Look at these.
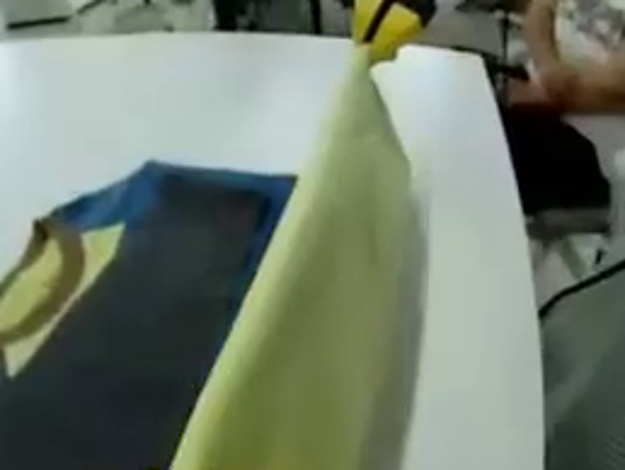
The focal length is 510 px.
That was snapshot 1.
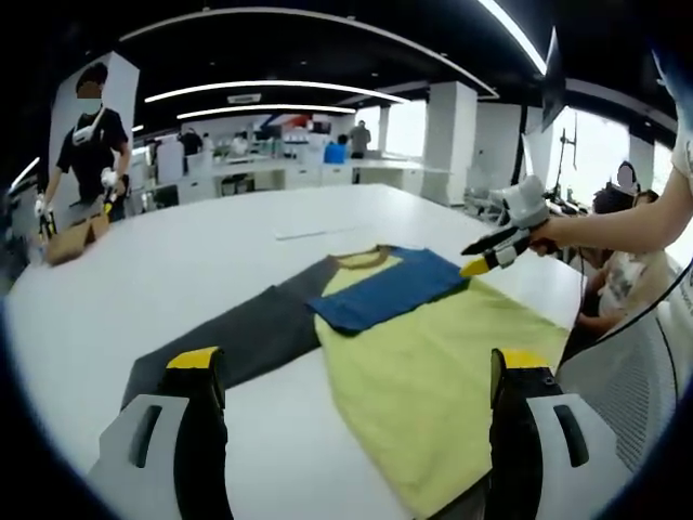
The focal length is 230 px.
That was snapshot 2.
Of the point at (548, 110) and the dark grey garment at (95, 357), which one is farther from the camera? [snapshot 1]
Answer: point at (548, 110)
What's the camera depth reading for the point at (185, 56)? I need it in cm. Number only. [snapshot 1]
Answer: 67.3
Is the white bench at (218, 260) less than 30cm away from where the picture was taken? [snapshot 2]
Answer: No
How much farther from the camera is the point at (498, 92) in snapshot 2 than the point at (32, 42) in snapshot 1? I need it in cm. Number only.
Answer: 216.3
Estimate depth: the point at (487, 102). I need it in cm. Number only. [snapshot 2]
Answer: 332.6
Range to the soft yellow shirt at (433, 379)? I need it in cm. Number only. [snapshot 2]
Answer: 23.1
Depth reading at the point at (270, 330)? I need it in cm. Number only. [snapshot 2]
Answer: 27.8
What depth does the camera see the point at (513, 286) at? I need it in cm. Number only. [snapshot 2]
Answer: 40.6
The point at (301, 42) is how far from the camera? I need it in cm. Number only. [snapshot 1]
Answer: 71.9
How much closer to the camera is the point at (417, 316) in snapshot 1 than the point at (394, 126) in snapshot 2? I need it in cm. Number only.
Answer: 483.7
